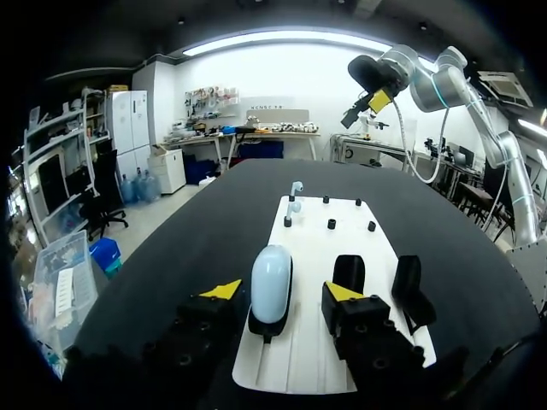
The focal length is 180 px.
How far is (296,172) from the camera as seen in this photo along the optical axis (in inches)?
20.11

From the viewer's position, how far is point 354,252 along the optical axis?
0.651 ft

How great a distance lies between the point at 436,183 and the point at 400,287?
3.993 m

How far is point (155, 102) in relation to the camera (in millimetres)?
2137

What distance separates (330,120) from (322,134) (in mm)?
289

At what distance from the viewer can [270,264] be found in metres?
0.108

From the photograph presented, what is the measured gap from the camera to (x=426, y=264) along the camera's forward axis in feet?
0.589

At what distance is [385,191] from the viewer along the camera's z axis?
40.3 cm

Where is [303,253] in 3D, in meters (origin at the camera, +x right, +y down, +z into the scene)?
(0.020, 0.043, 0.199)

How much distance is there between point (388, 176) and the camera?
54.0 cm

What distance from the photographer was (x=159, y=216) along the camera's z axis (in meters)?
1.750

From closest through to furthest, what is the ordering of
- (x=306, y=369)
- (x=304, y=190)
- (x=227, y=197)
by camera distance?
1. (x=306, y=369)
2. (x=227, y=197)
3. (x=304, y=190)

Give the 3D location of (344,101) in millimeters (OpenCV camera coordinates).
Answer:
(967, -1881, 2433)

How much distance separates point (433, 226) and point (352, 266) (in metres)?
0.265

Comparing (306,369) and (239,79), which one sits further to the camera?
(239,79)

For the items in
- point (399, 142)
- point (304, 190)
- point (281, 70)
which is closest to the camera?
point (304, 190)

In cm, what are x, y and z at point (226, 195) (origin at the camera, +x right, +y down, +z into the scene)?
(-12.5, -4.2, 36.4)

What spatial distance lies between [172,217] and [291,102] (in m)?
2.952

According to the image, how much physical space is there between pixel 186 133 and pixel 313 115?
216.8cm

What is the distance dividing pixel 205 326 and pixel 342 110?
3167 millimetres

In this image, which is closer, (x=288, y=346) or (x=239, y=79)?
(x=288, y=346)

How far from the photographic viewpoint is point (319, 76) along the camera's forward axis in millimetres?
2296

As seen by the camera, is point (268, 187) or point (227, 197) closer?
point (227, 197)
